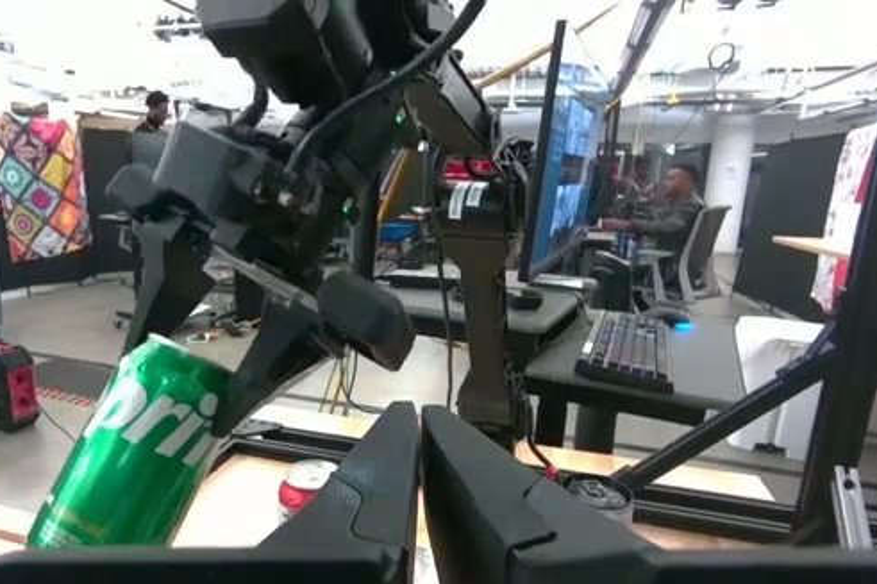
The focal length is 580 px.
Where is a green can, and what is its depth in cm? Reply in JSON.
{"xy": [133, 474], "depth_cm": 26.7}
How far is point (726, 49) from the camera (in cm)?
439.3
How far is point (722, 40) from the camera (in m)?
4.40
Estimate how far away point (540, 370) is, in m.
1.03
